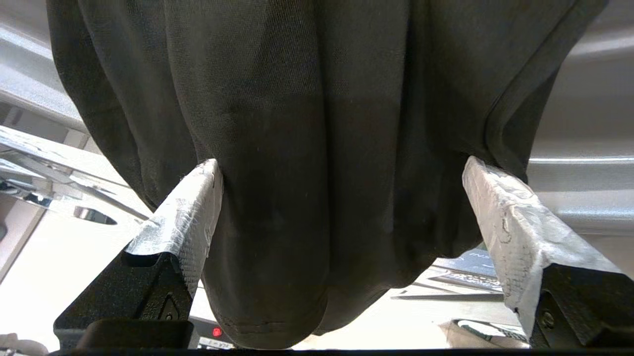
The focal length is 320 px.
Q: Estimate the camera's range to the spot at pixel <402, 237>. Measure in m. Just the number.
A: 0.14
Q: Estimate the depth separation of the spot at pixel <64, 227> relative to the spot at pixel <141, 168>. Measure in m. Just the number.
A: 1.28
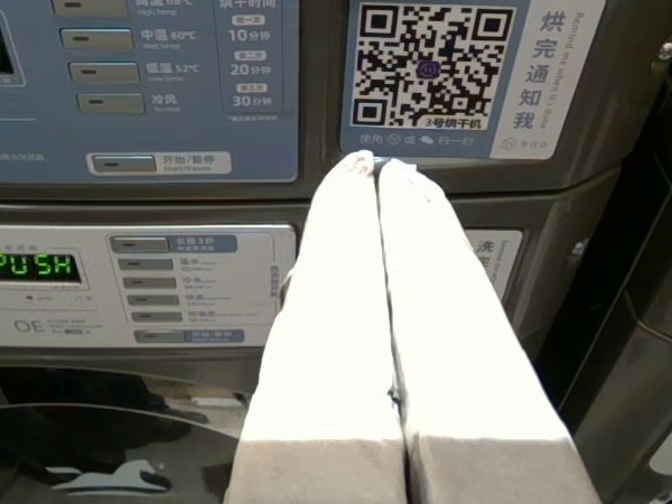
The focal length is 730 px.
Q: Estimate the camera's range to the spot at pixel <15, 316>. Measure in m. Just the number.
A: 0.41
